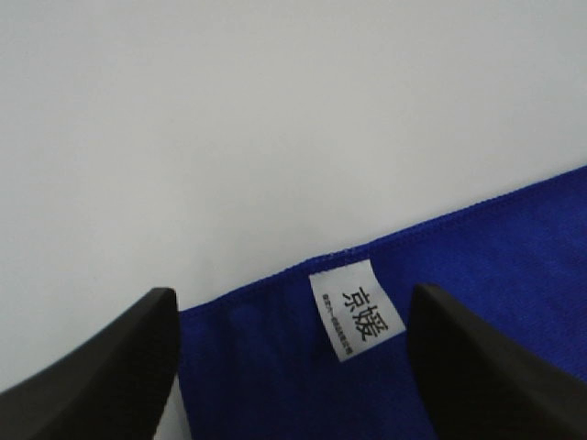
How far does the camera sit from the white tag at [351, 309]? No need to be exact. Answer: 7 inches.
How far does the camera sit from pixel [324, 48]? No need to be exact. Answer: 10 inches.
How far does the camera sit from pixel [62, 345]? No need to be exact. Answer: 7 inches.
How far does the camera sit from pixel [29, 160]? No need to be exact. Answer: 9 inches.
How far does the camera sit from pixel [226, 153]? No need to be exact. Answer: 9 inches.
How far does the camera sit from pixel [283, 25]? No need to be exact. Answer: 11 inches.
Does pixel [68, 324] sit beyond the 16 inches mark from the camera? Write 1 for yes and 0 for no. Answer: 0
